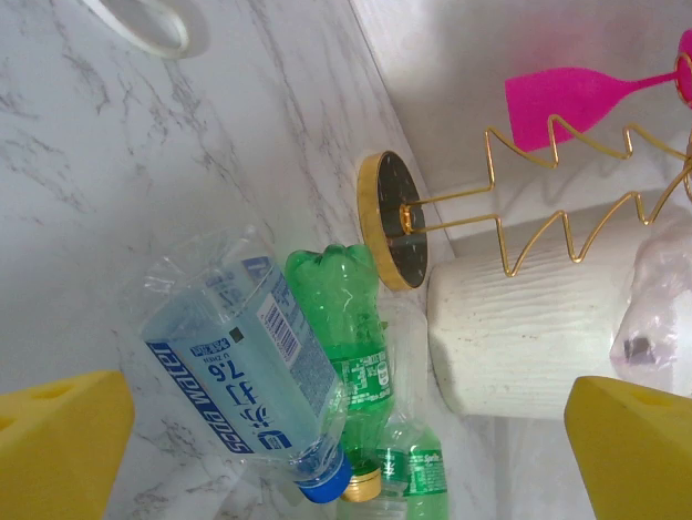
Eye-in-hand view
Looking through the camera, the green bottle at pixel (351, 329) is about 26.4cm away.
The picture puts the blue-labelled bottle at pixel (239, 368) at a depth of 17.4cm.
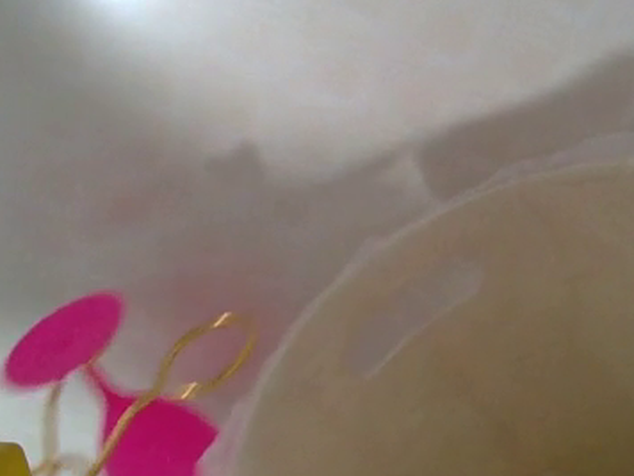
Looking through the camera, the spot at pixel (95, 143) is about 41.4cm away.
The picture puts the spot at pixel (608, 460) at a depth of 42.7cm.
